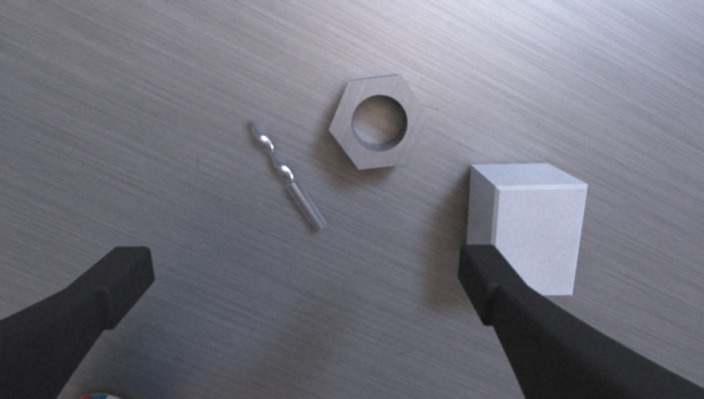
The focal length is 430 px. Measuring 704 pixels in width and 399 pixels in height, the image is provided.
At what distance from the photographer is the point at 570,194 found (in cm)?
17.4

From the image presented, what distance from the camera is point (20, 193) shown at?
220mm

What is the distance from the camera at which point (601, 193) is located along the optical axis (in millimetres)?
217

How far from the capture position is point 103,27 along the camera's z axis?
0.196 meters

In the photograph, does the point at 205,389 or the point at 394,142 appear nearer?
the point at 394,142

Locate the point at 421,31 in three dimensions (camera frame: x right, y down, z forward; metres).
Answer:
(0.031, -0.076, 0.195)

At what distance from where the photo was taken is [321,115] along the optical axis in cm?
20.7

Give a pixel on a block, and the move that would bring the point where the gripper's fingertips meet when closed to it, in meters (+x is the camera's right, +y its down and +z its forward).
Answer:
(530,220), offset (0.086, -0.010, 0.050)

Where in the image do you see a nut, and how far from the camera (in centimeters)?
(388, 149), 19.2 centimeters

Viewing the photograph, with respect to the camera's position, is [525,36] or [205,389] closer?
[525,36]

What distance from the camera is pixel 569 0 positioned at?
191 millimetres

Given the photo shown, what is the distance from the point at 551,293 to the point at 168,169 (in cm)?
18.8

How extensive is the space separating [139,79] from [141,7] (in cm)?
3.1

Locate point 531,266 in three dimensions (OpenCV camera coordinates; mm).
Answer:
(76, 28, 183)

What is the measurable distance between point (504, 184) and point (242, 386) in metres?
0.188

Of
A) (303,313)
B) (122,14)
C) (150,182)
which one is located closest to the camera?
(122,14)

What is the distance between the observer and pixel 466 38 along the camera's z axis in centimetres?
19.6

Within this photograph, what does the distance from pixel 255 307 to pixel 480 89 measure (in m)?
0.163

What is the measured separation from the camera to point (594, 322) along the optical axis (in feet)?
0.783
